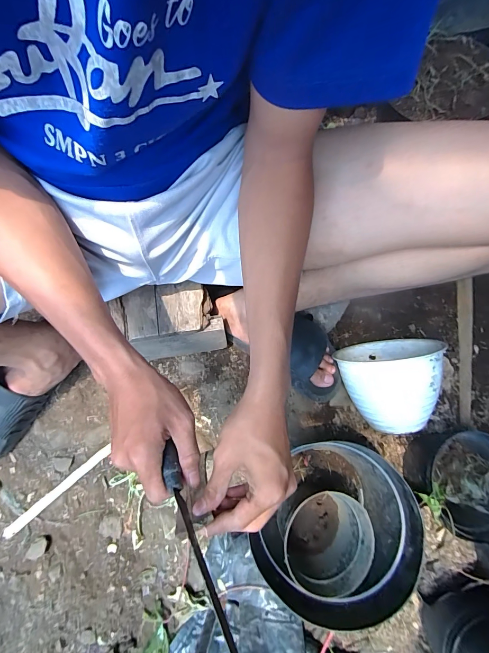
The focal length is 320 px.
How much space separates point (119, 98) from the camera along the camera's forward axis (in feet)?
0.670

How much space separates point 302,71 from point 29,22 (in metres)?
0.166

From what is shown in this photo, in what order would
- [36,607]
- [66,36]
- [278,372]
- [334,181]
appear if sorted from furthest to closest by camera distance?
[36,607] → [334,181] → [278,372] → [66,36]

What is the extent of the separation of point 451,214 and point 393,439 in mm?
442

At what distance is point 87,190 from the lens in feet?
0.998

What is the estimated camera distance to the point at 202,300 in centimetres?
51.1

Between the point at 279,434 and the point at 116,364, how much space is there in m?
0.165

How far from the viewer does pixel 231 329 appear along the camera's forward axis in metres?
0.556

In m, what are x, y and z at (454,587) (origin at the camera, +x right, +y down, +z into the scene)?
(0.307, 0.380, 0.466)

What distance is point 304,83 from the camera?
22.6 cm

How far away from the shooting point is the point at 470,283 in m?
0.654

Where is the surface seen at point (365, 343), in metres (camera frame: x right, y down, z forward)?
(0.237, 0.034, 0.625)

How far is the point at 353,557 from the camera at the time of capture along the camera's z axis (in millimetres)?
480

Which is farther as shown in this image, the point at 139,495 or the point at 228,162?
the point at 139,495

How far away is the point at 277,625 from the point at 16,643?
430 mm

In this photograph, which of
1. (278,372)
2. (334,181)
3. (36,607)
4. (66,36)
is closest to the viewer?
(66,36)

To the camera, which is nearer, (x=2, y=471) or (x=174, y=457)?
(x=174, y=457)

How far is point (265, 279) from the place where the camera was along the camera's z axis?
30.4cm

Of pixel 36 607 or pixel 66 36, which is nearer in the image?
pixel 66 36

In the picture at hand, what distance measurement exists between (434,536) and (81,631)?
594mm

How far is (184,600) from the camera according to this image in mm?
539

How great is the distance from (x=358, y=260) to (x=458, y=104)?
0.456 metres

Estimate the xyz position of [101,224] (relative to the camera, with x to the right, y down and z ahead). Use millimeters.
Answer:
(-153, -109, 340)
